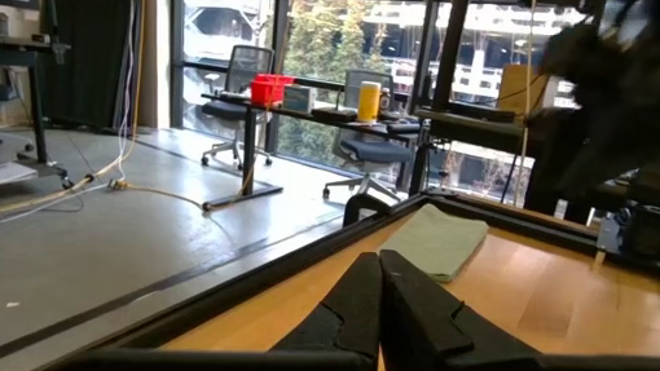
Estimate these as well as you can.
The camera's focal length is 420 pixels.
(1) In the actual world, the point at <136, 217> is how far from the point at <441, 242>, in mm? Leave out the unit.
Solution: 2045
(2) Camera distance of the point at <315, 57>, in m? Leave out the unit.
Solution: 3.491
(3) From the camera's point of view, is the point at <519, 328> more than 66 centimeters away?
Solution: No.
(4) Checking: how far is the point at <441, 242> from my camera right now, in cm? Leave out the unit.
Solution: 60.1
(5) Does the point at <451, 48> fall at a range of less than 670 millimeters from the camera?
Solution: No.
